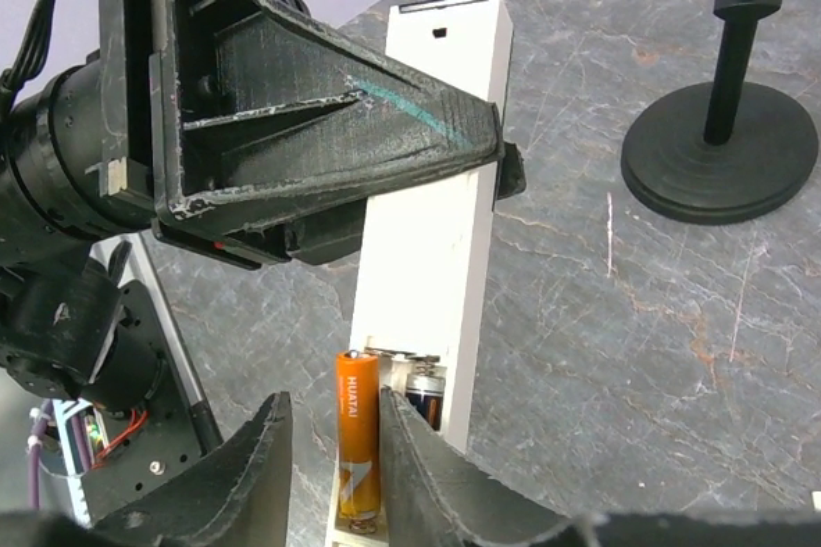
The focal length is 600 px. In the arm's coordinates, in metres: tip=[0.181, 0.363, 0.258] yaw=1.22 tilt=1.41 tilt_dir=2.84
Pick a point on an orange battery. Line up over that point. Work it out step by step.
Orange battery: at (356, 439)
Where the gripper would land: (337, 406)
Error right in the picture ≈ 0.003 m
Error up in the picture ≈ -0.008 m
Picture right, in the arm's axes = (cos(yaw), sin(yaw)) = (cos(1.22), sin(1.22)) = (0.344, 0.939)
Picture up, in the arm's axes = (-sin(yaw), cos(yaw)) = (-0.939, 0.344)
Move = error right * picture right + error up * picture up = 0.003 * (0.344, 0.939) + (-0.008) * (-0.939, 0.344) = (0.009, 0.000) m
Goal = tip + move = (0.181, 0.363) + (0.009, 0.000) = (0.190, 0.363) m
Length of the move = sqrt(0.009^2 + 0.000^2) = 0.009 m
Lined up to begin with (within 0.02 m)? 0.009 < 0.02, so yes
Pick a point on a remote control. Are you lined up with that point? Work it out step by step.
Remote control: at (436, 235)
Where the gripper would land: (337, 406)
Error right in the picture ≈ 0.031 m
Error up in the picture ≈ 0.036 m
Picture right, in the arm's axes = (cos(yaw), sin(yaw)) = (cos(1.22), sin(1.22)) = (0.344, 0.939)
Picture up, in the arm's axes = (-sin(yaw), cos(yaw)) = (-0.939, 0.344)
Move = error right * picture right + error up * picture up = 0.031 * (0.344, 0.939) + 0.036 * (-0.939, 0.344) = (-0.023, 0.041) m
Goal = tip + move = (0.181, 0.363) + (-0.023, 0.041) = (0.158, 0.404) m
Length of the move = sqrt((-0.023)^2 + 0.041^2) = 0.047 m
Lined up (within 0.02 m)? 0.047 >= 0.02, so no
